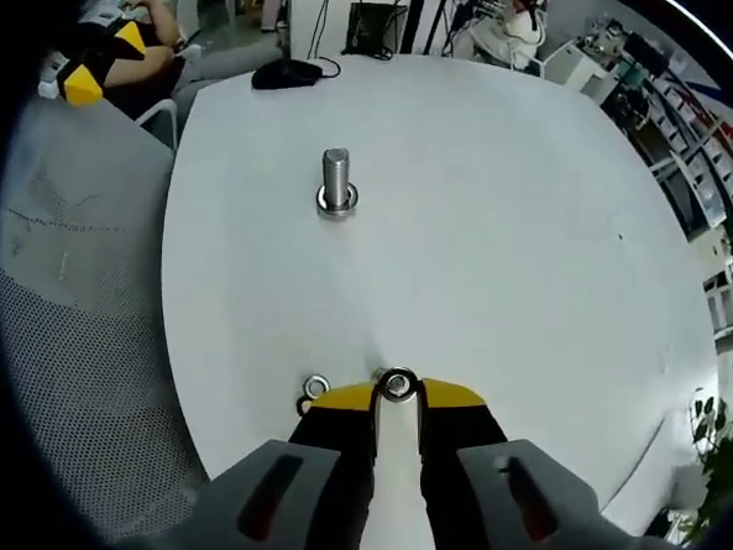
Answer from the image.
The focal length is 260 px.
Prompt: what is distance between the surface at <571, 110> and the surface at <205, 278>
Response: 80.1 cm

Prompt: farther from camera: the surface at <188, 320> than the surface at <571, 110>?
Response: no

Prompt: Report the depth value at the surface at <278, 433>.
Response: 16.4 cm

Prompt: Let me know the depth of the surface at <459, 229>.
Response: 23.4 cm

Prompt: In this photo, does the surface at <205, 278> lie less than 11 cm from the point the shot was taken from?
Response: no

